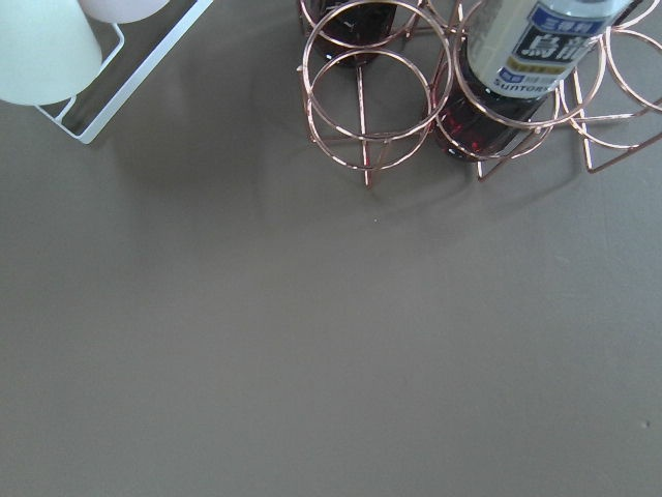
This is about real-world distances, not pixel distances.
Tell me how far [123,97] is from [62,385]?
0.232 metres

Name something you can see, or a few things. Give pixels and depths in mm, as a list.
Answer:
- basket (378, 115): 394 mm
- cup rack (138, 80): 395 mm

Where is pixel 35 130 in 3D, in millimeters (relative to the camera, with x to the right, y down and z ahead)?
(-242, -98, 392)

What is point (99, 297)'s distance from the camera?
375 millimetres

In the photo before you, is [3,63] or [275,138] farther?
[275,138]

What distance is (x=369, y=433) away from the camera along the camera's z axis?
1.189ft

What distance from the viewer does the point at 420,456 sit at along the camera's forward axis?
360mm

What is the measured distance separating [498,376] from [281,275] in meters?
0.183

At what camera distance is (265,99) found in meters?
0.396

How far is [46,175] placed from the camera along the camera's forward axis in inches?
15.25

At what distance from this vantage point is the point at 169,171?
38.8 cm

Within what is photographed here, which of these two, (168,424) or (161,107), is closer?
(168,424)

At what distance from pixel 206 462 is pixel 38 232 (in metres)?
0.223

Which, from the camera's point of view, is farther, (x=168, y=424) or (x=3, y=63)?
(x=168, y=424)

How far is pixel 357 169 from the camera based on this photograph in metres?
0.372

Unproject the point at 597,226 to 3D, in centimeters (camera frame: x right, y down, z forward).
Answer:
(21.1, -2.0, 38.2)

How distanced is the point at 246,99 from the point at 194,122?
0.046 meters

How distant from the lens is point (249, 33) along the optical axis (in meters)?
0.403
